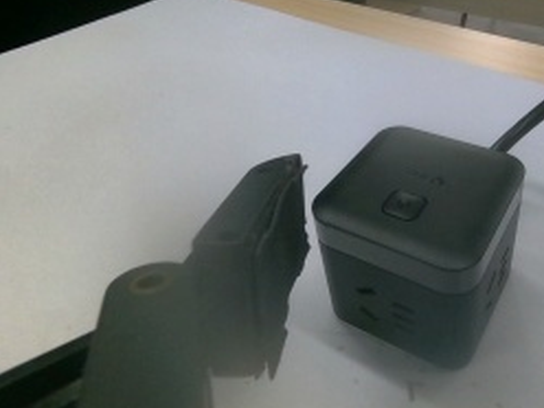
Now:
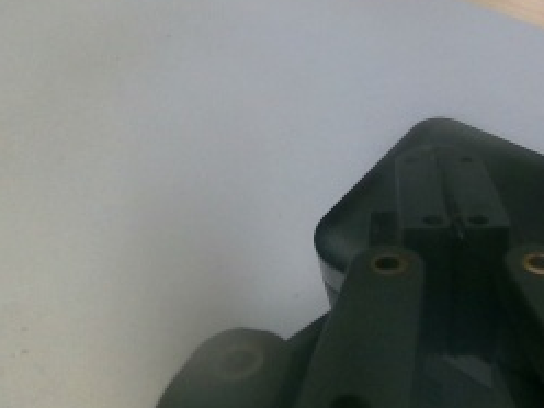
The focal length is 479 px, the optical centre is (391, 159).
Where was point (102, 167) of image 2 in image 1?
[119, 201]
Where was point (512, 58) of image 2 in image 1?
[456, 91]
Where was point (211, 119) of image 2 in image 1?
[209, 156]
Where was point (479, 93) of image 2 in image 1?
[431, 119]
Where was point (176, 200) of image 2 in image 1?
[187, 220]
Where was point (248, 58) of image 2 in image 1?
[236, 106]
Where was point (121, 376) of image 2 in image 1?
hidden
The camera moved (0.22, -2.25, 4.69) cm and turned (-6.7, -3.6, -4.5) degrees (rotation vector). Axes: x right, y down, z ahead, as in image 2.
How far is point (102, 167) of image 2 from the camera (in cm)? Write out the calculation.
Match in image 1: (119, 201)
Lens distortion: small
With the camera's turn undone = (119, 201) rotated by (6.7, 3.6, 4.5) degrees = (157, 125)
Parallax in x = 157 − 102 = 55 px
Pixels from centre = 157 − 391 = -234 px
Depth = (focal length × move right − pixels from centre × move ahead) / parallax = (479 × 0.22 − (-234) × 4.69) / 55 = (105.38 − (-1097.46)) / 55 = 1202.84 / 55 = 21.9 cm
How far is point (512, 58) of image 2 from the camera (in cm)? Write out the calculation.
Match in image 1: (456, 91)
Lens distortion: small
With the camera's turn undone = (456, 91) rotated by (6.7, 3.6, 4.5) degrees = (496, 38)
Parallax in y = 38 − 58 = -20 px
Pixels from centre = 38 − 159 = -121 px
Depth = (focal length × move down − pixels from centre × move ahead) / parallax = (479 × (-2.25) − (-121) × 4.69) / (-20) = (-1077.75 − (-567.49)) / (-20) = -510.26 / (-20) = 25.5 cm
